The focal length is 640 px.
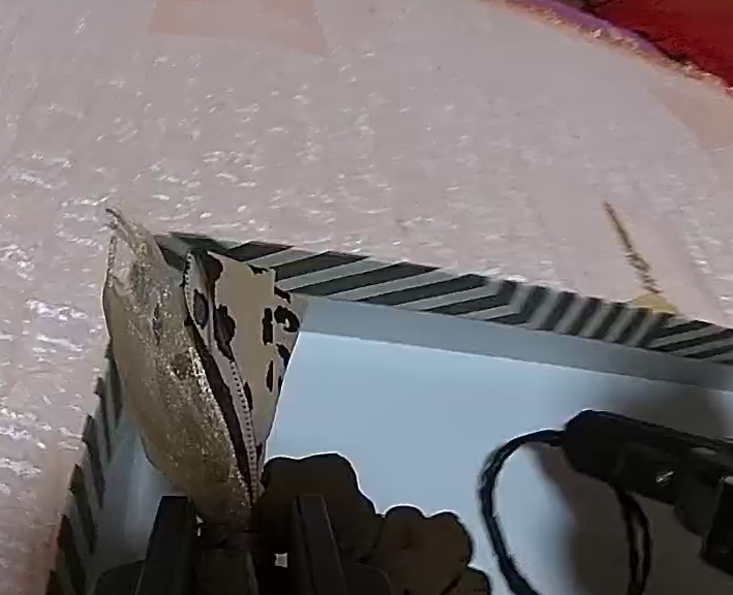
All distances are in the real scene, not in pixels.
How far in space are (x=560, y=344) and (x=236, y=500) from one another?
5.67 inches

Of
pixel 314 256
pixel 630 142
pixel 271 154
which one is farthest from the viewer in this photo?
pixel 630 142

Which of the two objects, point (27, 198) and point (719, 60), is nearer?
point (27, 198)

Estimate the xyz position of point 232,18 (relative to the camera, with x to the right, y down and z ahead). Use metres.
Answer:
(-0.073, -0.167, 0.346)

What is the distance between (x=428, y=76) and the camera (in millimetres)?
355

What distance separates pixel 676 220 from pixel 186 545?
0.34 m

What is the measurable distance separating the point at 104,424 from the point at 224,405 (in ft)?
0.15

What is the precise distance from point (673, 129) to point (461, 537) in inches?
14.90

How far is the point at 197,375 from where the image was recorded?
0.11m

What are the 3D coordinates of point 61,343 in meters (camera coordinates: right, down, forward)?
(-0.095, 0.014, 0.183)

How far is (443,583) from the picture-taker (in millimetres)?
146

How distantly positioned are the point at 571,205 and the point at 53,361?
0.823 ft

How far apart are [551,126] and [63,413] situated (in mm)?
308

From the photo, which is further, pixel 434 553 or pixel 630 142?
pixel 630 142

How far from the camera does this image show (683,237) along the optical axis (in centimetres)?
33.1

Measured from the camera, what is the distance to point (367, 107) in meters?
0.32

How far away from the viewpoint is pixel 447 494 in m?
0.18

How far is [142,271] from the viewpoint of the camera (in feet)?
0.38

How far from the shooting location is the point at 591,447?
0.583ft

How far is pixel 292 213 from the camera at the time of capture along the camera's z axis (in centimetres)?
25.0

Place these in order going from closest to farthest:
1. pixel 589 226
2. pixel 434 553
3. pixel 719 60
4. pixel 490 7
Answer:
1. pixel 434 553
2. pixel 589 226
3. pixel 490 7
4. pixel 719 60

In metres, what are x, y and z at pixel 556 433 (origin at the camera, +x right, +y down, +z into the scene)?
(0.067, 0.045, 0.209)
